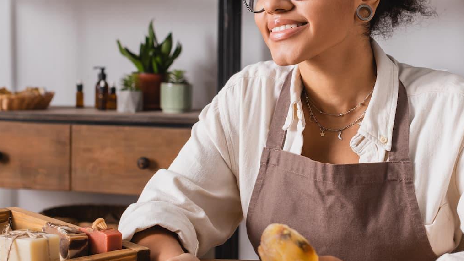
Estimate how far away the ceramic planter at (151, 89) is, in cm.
317.2
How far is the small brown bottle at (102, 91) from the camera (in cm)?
317.0
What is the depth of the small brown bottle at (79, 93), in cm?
329.3
